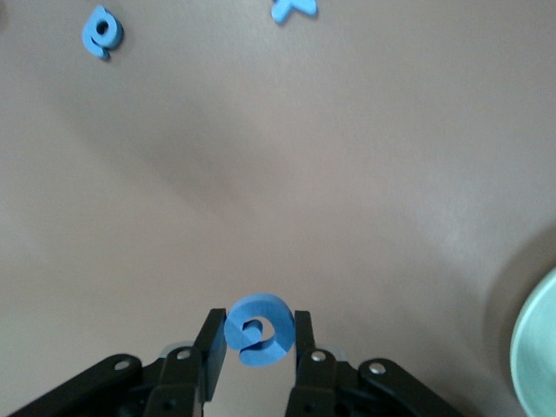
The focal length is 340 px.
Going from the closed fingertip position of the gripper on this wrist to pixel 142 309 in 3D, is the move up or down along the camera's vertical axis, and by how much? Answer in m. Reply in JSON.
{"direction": "down", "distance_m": 0.030}

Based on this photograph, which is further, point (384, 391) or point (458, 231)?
point (458, 231)

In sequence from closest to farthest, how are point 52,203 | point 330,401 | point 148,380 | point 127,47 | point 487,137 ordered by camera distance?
point 330,401, point 148,380, point 487,137, point 127,47, point 52,203

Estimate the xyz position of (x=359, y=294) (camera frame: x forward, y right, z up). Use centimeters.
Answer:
(28.2, 6.6, -6.9)

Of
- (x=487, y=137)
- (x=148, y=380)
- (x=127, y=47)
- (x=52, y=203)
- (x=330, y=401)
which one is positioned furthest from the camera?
(x=52, y=203)

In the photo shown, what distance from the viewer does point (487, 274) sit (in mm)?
263

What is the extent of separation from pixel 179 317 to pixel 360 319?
16.5 centimetres

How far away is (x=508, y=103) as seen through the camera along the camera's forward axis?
0.766 feet

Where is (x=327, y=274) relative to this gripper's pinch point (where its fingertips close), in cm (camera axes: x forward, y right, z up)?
(11.8, 4.9, 1.0)

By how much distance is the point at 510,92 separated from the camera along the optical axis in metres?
0.232

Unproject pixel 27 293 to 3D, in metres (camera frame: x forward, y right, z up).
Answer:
(0.332, -0.252, -0.081)

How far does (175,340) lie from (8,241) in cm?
18.8

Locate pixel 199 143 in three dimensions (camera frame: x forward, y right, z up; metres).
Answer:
(0.272, -0.066, 0.055)

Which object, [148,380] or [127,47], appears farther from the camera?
[127,47]

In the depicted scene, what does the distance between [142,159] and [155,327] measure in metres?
0.158

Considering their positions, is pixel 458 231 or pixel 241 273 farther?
pixel 241 273

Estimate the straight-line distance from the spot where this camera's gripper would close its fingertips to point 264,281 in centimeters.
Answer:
12.8

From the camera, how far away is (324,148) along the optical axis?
0.259 m

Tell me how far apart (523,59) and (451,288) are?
0.173m

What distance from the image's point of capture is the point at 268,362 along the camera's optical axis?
15.5cm

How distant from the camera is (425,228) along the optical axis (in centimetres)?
26.2

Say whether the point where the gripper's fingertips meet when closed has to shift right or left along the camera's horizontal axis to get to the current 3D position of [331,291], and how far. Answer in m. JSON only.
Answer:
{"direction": "right", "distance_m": 0.053}

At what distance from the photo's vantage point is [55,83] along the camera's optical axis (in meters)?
0.279

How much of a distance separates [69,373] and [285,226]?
0.928 ft

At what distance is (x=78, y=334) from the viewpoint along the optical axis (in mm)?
335

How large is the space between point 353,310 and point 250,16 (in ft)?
0.805

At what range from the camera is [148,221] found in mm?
295
